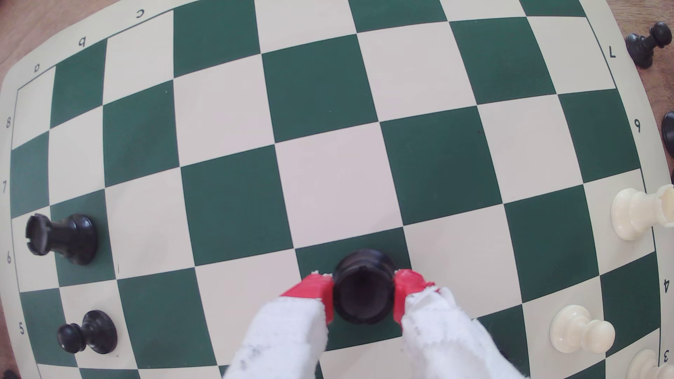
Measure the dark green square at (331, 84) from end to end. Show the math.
True span ≈ 3.7 cm
Opposite edges: (268, 97), (367, 77)
Apparent span = √((367 − 268)² + (97 − 77)²) = 101 px
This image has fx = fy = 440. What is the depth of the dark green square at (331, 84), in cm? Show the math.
Distance from the camera = focal length × true span / apparent span = 440 × 3.7 / 101 = 16.1 cm
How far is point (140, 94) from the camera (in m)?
0.153
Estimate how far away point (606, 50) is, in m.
0.155
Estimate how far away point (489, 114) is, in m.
0.150
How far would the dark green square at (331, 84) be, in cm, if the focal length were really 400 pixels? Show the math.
Distance from the camera = focal length × true span / apparent span = 400 × 3.7 / 101 = 14.7 cm
